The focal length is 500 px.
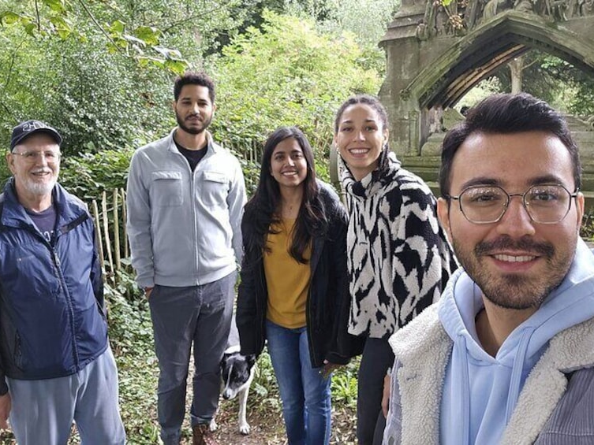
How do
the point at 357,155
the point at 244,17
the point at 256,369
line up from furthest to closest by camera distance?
the point at 244,17 > the point at 256,369 > the point at 357,155

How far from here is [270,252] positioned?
2.80 m

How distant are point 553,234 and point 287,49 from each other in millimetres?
14932

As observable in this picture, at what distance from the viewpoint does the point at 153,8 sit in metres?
10.1

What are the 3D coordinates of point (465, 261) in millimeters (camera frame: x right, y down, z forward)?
(379, 87, 1127)

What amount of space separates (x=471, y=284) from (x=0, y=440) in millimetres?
3752

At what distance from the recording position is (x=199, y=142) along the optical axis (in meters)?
3.28

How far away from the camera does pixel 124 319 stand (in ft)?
17.0

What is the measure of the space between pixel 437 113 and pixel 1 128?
25.0 ft

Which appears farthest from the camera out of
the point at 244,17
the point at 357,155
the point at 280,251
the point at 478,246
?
the point at 244,17

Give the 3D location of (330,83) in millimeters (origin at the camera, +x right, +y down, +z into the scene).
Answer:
(967, -3954, 14317)

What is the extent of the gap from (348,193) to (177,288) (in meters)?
1.31

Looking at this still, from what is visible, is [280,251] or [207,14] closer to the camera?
[280,251]

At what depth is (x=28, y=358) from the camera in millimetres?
2378

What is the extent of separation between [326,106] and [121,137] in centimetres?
539

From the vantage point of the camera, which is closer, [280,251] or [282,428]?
[280,251]

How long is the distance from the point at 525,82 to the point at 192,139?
17008 mm

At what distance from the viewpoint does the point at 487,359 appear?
110 centimetres

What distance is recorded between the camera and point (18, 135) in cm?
252

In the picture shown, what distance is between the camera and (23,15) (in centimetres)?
256

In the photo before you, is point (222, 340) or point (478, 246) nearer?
point (478, 246)

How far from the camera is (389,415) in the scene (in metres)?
1.34

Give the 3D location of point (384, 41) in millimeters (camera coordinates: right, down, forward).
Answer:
(1661, -3439, 9525)
